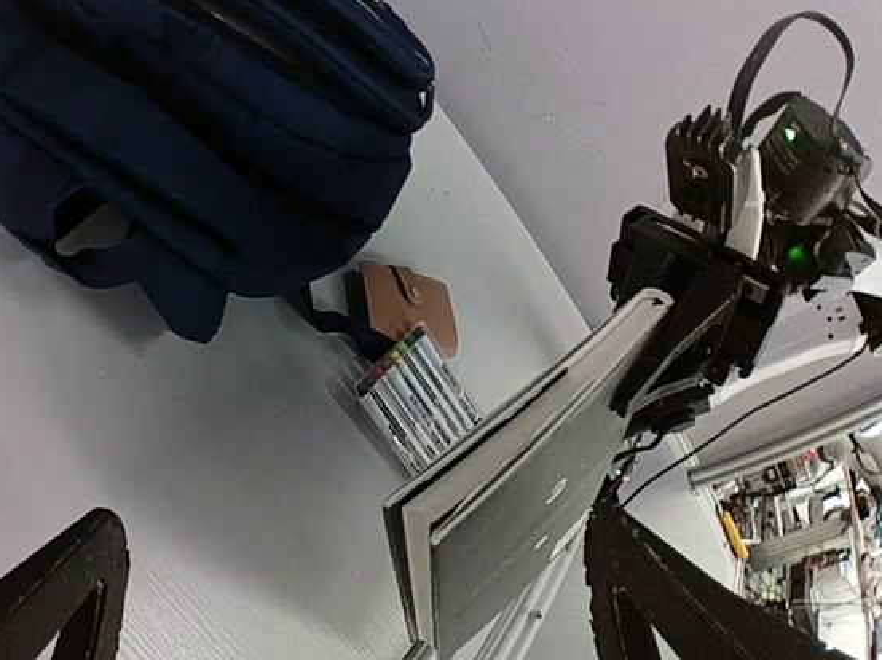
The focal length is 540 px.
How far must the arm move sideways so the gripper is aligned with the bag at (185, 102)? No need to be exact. Left: 9 centimeters.
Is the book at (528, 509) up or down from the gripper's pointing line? Down.
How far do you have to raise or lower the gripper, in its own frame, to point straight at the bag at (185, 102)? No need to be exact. Up: 5 centimeters.
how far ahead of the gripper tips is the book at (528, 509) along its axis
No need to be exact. 7 centimeters.
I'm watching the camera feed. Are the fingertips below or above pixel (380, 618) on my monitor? Above.
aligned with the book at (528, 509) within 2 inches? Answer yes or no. No.
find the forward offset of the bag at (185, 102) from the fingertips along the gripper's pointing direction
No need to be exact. 20 centimeters.
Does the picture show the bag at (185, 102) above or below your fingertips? Above.
